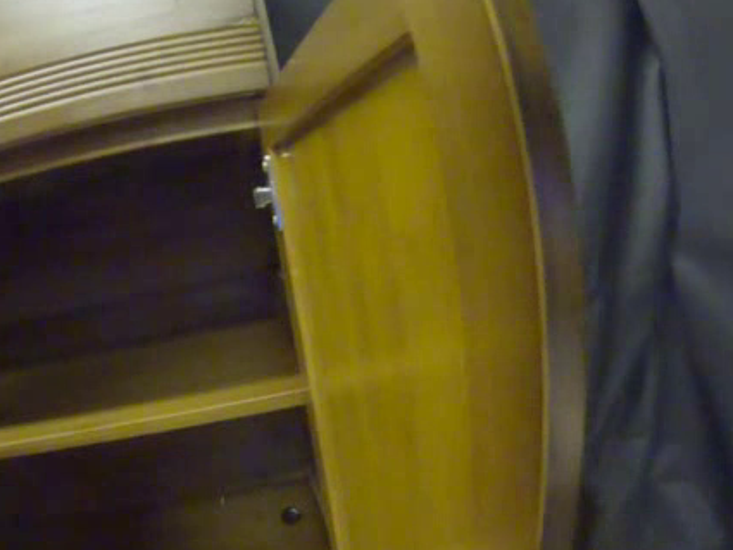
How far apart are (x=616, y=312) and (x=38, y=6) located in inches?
38.81

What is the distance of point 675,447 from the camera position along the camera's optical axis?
37.51 inches

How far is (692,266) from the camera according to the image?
0.904 metres

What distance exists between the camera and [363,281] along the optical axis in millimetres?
221

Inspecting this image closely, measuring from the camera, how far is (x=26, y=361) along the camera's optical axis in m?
0.572

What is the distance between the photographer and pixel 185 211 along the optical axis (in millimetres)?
630

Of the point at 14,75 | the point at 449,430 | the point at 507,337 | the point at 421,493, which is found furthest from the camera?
the point at 14,75

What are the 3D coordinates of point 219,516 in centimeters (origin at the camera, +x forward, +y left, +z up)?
(66.9, 19.9, -37.3)

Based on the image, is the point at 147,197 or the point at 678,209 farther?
the point at 678,209

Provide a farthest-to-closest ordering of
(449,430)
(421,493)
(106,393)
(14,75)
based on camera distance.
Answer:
(106,393) > (14,75) > (421,493) > (449,430)

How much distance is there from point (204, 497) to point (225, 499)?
0.108 feet

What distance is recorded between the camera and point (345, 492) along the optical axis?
34.1 cm

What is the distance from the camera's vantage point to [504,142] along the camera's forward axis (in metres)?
0.106

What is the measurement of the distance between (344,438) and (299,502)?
46.7 centimetres

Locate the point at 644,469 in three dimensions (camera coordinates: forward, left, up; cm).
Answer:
(99.7, -60.3, -43.0)

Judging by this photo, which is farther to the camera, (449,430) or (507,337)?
(449,430)

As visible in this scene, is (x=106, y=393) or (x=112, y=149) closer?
(x=112, y=149)

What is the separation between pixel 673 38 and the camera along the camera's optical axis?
2.785 ft

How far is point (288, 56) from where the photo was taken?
2.646 feet

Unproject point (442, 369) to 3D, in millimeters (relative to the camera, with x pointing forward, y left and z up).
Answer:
(160, -23, -31)

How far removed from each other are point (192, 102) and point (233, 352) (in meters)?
0.291

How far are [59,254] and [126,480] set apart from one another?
38.0 cm

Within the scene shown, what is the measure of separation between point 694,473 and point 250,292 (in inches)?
36.82
